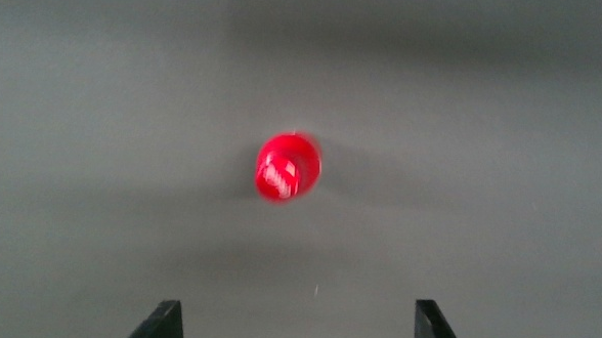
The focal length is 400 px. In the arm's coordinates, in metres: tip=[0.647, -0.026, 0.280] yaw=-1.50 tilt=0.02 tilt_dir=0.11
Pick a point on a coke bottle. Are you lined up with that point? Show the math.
Coke bottle: at (287, 168)
Going straight down, the gripper lands at: (311, 193)
Error right in the picture ≈ -0.012 m
Error up in the picture ≈ 0.042 m
Picture right, in the arm's axes = (cos(yaw), sin(yaw)) = (cos(-1.50), sin(-1.50)) = (0.071, -0.997)
Picture up, in the arm's axes = (-sin(yaw), cos(yaw)) = (0.997, 0.071)
Move = error right * picture right + error up * picture up = -0.012 * (0.071, -0.997) + 0.042 * (0.997, 0.071) = (0.041, 0.015) m
Target = tip + move = (0.647, -0.026) + (0.041, 0.015) = (0.688, -0.011) m
Length of the move = sqrt(0.041^2 + 0.015^2) = 0.044 m
Lined up (within 0.02 m)? 0.044 >= 0.02, so no
